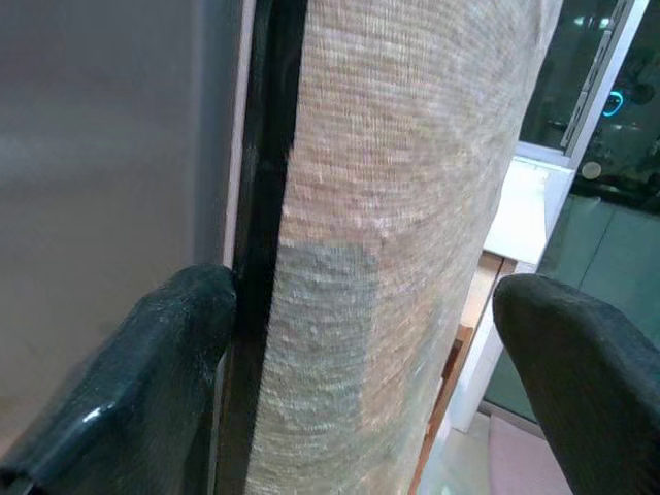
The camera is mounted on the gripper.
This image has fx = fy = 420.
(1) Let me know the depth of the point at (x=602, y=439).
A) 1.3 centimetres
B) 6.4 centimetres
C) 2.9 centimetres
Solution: B
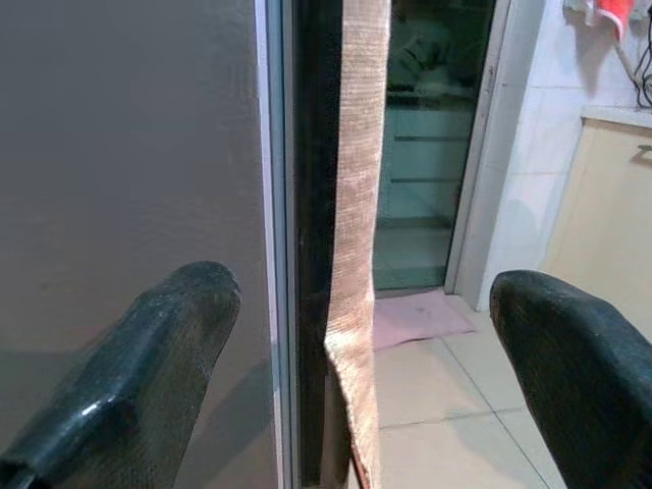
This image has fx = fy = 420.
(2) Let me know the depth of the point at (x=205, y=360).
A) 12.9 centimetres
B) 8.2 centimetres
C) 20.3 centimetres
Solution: B
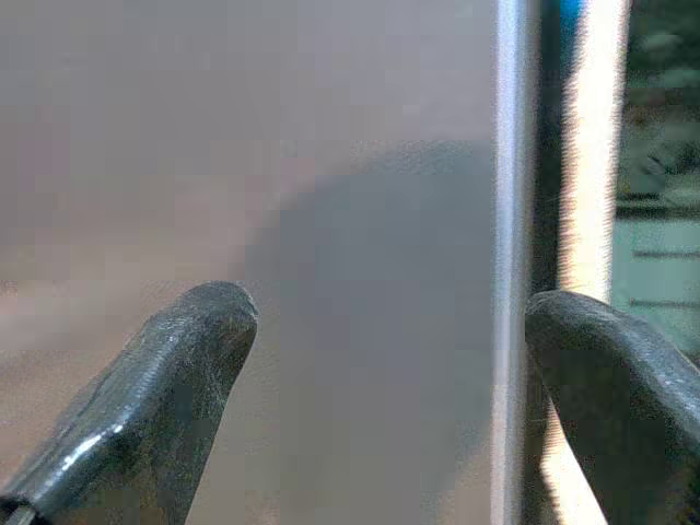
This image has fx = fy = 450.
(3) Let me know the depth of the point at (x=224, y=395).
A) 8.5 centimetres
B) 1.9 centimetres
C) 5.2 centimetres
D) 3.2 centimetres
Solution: A
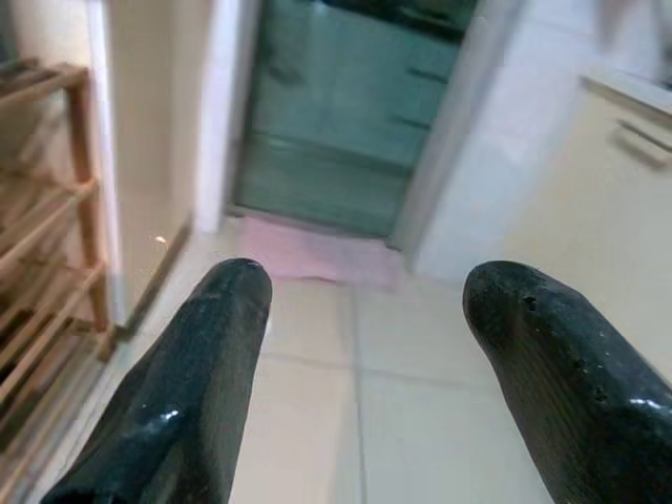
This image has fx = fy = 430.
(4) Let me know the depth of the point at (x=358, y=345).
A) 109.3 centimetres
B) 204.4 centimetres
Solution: A
